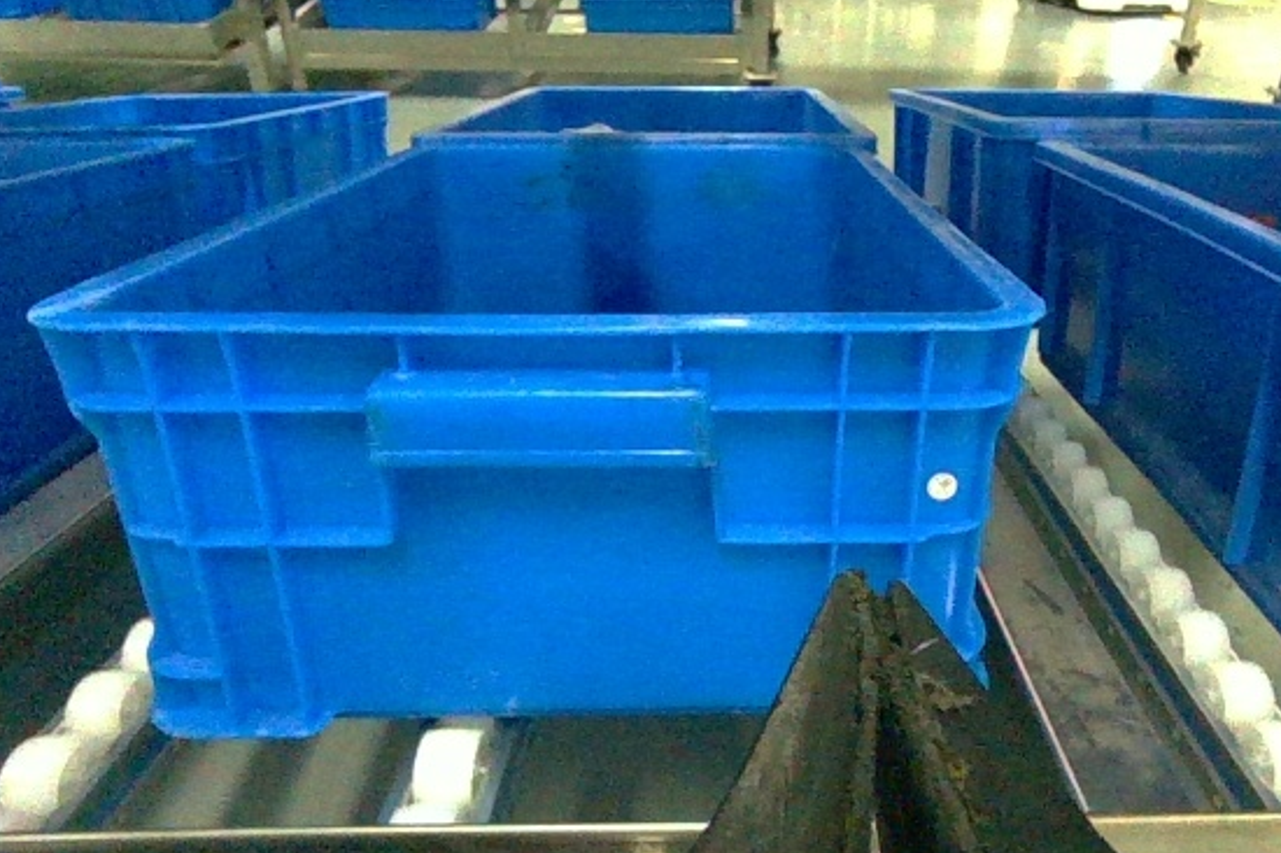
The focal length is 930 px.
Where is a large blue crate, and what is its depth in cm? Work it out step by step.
Pixel: (487, 413)
Edge pixels: (103, 452), (1013, 404)
Size in the image = √((1013 - 103)² + (452 - 404)²) = 911 px
Real size ≈ 29.6 cm
Distance = focal length × real size / size in the image = 930 × 29.6 / 911 = 30.2 cm
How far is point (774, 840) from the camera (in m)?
0.06
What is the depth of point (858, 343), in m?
0.29
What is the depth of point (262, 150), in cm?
81.3
